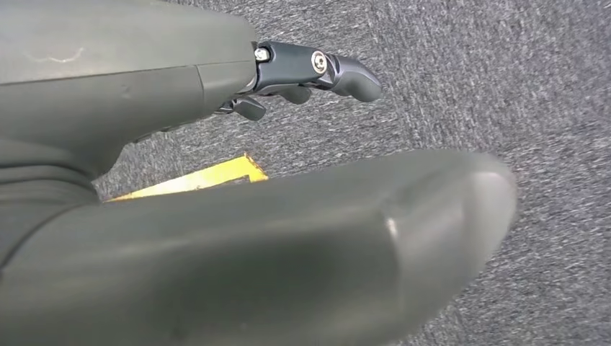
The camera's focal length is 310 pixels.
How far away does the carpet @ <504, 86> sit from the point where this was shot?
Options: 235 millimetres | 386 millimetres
386 millimetres
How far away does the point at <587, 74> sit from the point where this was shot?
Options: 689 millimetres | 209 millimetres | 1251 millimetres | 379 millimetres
379 millimetres
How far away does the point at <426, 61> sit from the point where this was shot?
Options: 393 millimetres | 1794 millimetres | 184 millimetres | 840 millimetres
393 millimetres
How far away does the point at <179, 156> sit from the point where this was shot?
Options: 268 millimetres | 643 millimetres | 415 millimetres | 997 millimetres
415 millimetres
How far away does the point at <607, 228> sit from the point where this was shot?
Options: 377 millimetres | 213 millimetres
377 millimetres
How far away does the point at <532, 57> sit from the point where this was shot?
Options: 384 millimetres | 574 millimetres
384 millimetres
